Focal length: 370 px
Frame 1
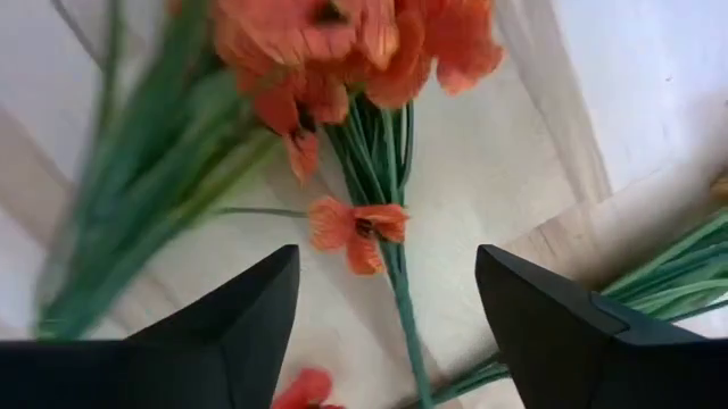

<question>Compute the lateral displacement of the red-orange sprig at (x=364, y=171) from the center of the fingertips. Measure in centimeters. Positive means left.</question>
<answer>1.0</answer>
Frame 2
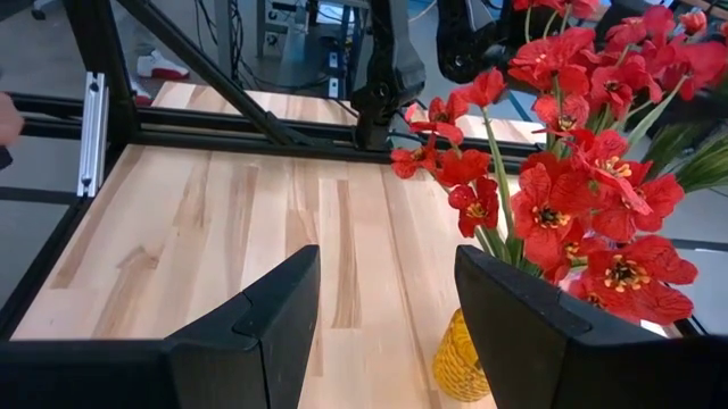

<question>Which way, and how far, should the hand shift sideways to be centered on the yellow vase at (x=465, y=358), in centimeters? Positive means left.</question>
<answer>-8.0</answer>
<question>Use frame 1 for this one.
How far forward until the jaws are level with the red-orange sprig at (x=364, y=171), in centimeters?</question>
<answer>2.1</answer>
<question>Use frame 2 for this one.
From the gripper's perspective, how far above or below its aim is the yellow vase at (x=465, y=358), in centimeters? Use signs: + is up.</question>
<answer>-18.7</answer>
